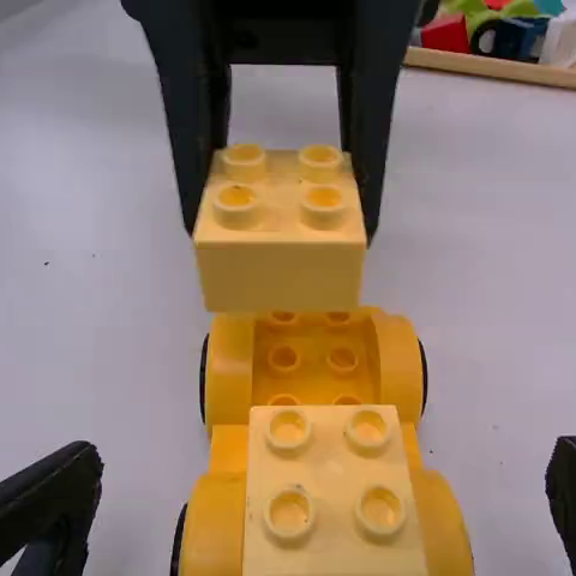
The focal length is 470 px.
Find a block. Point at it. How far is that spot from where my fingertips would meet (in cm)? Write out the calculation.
Where the fingertips would meet: at (327, 466), depth ≈ 9.5 cm
Block: at (279, 237), depth ≈ 8.7 cm
Forward = object depth - fingertip depth = 8.7 - 9.5 = -0.8 cm
Right of the fingertips ≈ -0.9 cm
Down from the fingertips ≈ -4.5 cm
Total distance = √(forward² + right² + down²) = √((-0.8)² + (-0.9)² + (-4.5)²) = 4.7 cm
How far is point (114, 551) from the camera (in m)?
0.113
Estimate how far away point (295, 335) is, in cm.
13.6
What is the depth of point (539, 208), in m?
0.236
